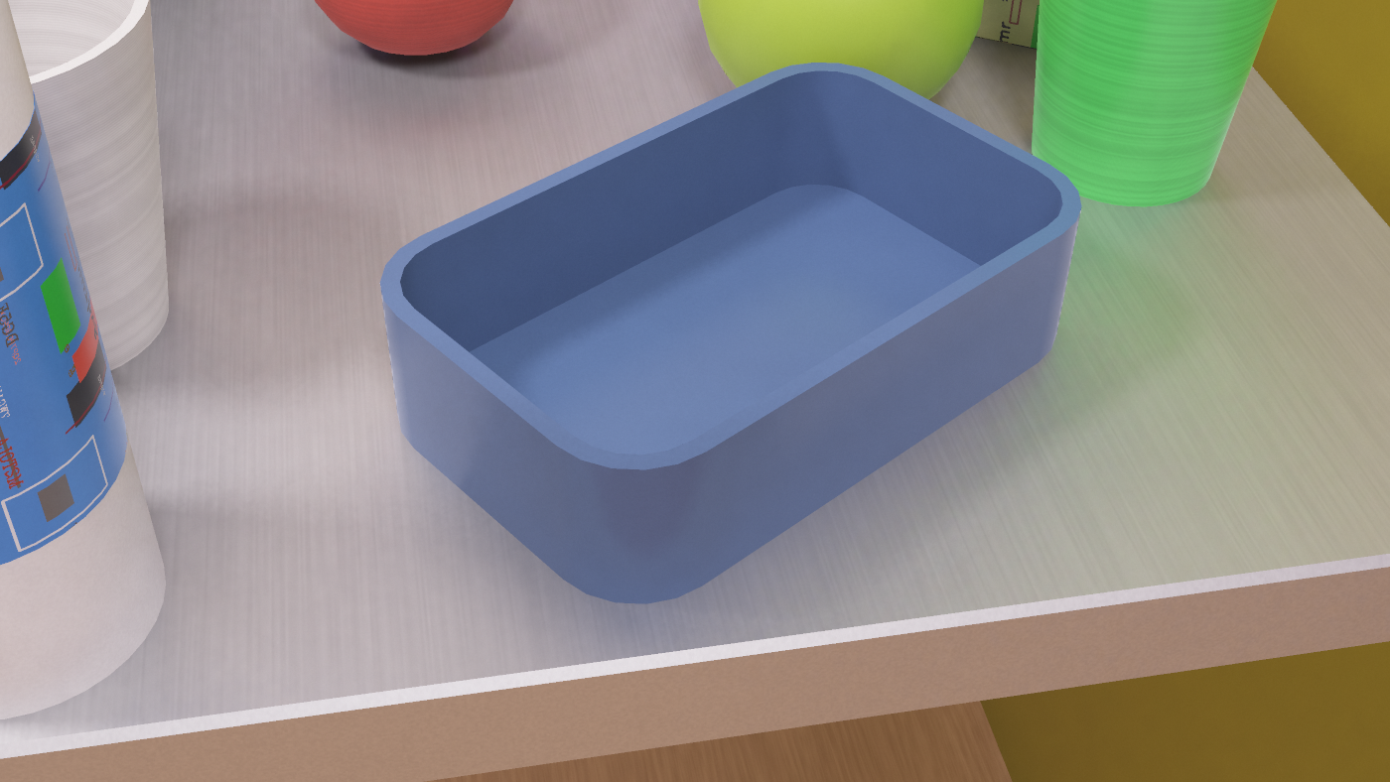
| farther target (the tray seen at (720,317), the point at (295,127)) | The point at (295,127) |
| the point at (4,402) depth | 28.8 cm |
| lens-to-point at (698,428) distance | 39.1 cm |
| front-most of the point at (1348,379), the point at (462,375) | The point at (462,375) |
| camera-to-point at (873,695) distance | 36.3 cm |
